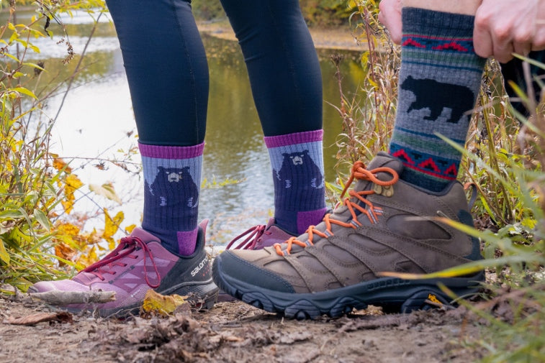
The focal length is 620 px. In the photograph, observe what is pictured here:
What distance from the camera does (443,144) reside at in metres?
1.21

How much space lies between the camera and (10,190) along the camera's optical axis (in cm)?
191

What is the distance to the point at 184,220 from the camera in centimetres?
150

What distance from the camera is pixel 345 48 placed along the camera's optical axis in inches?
396

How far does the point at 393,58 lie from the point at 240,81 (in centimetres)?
543

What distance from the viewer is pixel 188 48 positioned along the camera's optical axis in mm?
1418

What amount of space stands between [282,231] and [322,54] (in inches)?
315

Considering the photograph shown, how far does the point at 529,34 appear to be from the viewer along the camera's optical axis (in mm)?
1056

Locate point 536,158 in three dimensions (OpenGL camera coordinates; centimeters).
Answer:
(81, 7, -188)

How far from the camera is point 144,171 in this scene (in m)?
1.47

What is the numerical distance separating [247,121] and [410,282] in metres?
4.93

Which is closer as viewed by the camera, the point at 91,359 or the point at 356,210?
the point at 91,359

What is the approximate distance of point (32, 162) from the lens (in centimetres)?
215

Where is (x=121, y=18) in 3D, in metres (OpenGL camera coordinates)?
(-0.35, 0.38, -1.42)

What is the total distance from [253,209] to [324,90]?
2.64 m

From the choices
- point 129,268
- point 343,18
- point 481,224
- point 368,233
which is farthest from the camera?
point 343,18

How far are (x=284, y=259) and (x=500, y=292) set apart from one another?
45 cm

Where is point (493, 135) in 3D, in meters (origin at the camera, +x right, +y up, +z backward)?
(0.77, 0.16, -2.16)

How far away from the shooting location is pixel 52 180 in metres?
1.85

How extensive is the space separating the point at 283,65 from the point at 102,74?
6.12 meters

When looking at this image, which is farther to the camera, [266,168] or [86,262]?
[266,168]

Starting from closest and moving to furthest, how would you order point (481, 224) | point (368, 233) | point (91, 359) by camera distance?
point (91, 359)
point (368, 233)
point (481, 224)
